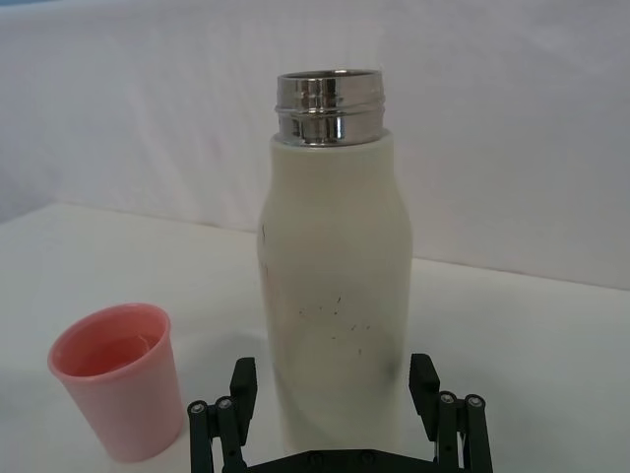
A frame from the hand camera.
Prompt: Compute the real length of the cup lid located at (119, 380).
Response: Approximately 10.2 cm.

Prompt: Quick one: the cup lid located at (119, 380) or the thermos located at (335, 285), which is farther out from the camera?
Response: The cup lid.

